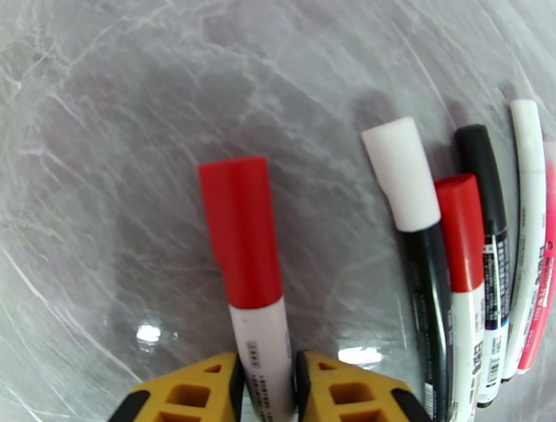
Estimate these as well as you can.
**Question:** To reach the long red cap at pixel column 234, row 185, which way would the black cap at pixel column 472, row 138 need to slide across the image, right or left?
[1] left
[2] right
**Answer:** 1

**Question:** Which side of the white cap at pixel column 393, row 144 is the long red cap at pixel column 234, row 185 on in the image, left or right?
[1] left
[2] right
**Answer:** 1

**Question:** Is the long red cap at pixel column 234, row 185 too wide for the jaws at an opening of 0.033 metres?
[1] Yes
[2] No
**Answer:** 2

